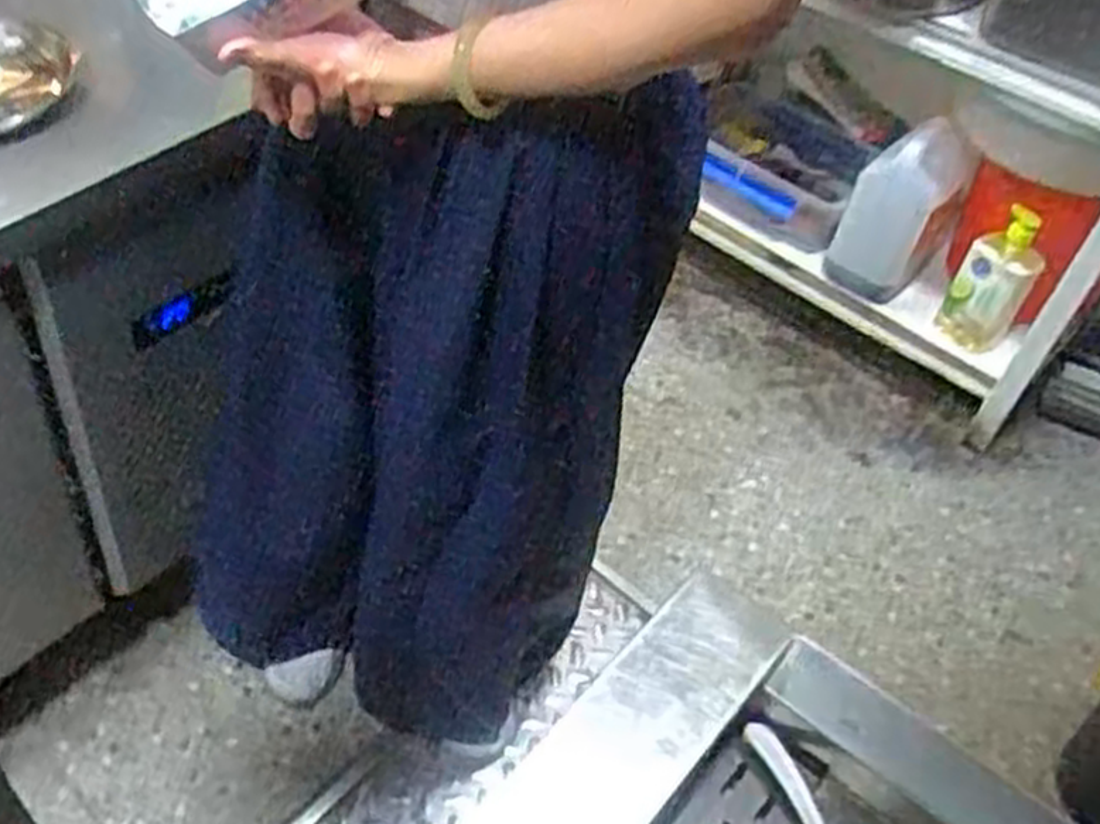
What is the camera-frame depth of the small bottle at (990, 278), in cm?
165.8
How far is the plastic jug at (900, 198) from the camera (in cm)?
173.6
